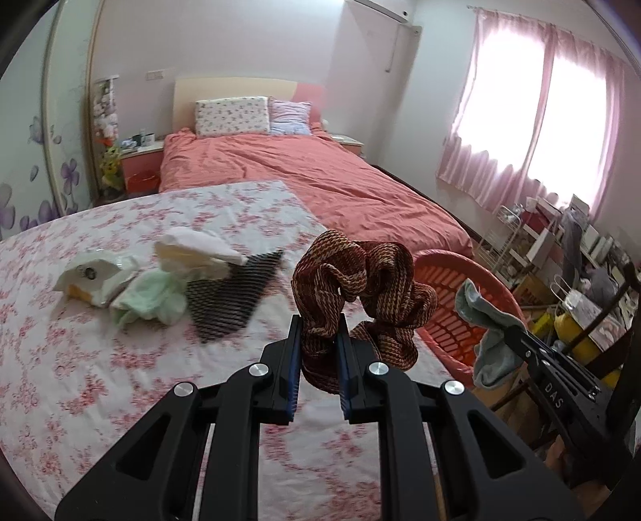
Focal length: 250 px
Quick one: depth of the spot at (301, 198)?
1.09 m
Depth of the spot at (352, 223) from the viewer?
0.96 m
Let me check the distance from the spot at (352, 223) to the spot at (412, 66).
2.93 m
From where the camera stands, is the spot at (220, 110) or the spot at (412, 66) closer?
the spot at (220, 110)
